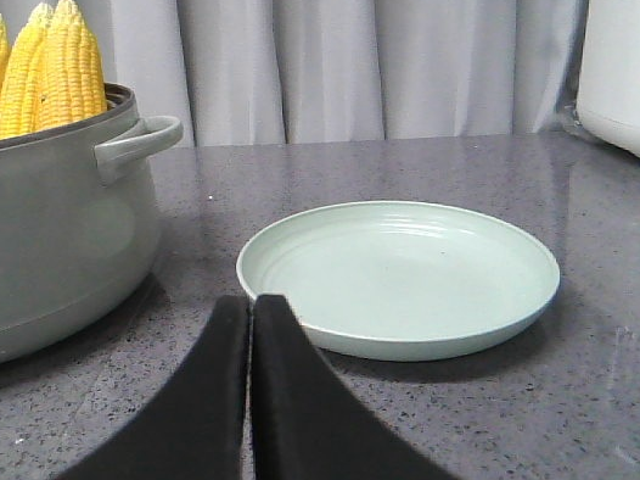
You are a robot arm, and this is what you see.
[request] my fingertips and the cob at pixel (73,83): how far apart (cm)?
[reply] 33.5 cm
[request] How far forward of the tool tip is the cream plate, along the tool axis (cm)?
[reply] 25.4 cm
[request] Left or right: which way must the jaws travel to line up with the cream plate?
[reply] right
